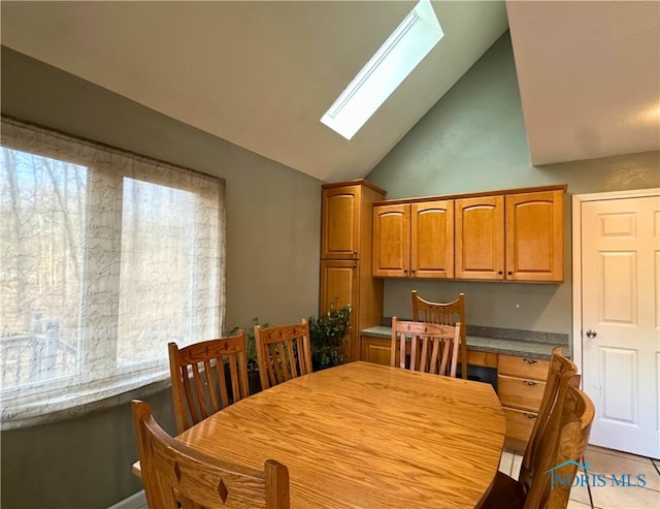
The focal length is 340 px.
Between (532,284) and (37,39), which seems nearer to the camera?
(37,39)

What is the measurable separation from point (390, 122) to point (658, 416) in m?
3.31

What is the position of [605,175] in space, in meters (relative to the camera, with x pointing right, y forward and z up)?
(2.32, 2.85, 0.67)

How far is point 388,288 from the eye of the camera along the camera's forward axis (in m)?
3.75

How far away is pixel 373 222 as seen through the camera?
355 centimetres

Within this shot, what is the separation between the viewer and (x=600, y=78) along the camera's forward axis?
1.86 metres

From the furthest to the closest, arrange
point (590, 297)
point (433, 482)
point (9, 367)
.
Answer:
point (590, 297)
point (9, 367)
point (433, 482)

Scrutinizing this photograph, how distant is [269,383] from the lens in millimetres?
1850

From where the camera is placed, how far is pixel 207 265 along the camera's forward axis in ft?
7.57

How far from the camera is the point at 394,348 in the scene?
2.17 metres

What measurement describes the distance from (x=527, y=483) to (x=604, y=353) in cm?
218

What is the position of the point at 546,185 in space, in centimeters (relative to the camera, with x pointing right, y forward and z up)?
(188, 294, 60)

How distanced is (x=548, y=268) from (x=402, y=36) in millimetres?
2305

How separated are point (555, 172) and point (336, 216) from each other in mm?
2039

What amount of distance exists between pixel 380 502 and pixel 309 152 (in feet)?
9.10

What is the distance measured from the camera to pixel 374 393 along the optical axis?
160 cm

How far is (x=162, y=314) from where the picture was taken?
205cm

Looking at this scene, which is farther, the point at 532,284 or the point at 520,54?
the point at 532,284

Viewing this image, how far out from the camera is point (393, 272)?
3410mm

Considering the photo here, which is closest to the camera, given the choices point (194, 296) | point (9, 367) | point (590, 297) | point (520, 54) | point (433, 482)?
point (433, 482)

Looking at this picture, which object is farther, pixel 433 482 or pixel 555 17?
pixel 555 17

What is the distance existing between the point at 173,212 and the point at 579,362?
11.2 feet

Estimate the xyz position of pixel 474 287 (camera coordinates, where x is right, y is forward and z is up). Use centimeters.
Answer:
(141, 330, -32)
